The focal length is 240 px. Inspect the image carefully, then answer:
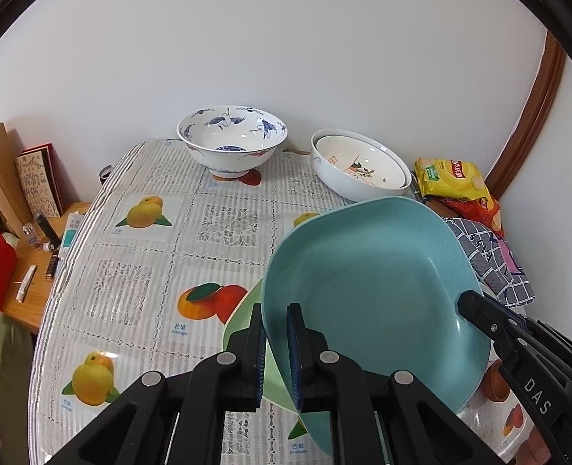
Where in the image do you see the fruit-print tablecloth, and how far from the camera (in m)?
(140, 259), 0.263 m

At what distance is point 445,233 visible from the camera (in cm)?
14.5

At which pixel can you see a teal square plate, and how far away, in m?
(374, 291), 0.142 m

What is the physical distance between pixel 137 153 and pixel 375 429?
0.529 m

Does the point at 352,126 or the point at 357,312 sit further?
the point at 352,126

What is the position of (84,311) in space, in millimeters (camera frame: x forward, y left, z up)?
(201, 236, -88)

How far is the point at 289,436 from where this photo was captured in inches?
6.72

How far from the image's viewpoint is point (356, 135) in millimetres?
473

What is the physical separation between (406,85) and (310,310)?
51.3 cm

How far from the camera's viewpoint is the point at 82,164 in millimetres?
449

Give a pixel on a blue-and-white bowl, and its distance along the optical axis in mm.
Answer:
[232, 144], 431 mm

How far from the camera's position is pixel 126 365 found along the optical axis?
180 millimetres

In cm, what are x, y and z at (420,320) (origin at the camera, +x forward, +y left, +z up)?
(13.8, -9.2, -5.7)

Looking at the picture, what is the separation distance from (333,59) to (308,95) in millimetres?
94

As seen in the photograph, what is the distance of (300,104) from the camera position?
0.440m

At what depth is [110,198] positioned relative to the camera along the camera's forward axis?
1.041 feet

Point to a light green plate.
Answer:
(275, 384)

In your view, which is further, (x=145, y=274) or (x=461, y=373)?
(x=145, y=274)

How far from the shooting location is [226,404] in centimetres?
6.1

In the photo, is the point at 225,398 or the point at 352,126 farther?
the point at 352,126

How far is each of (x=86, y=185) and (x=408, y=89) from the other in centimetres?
83.2
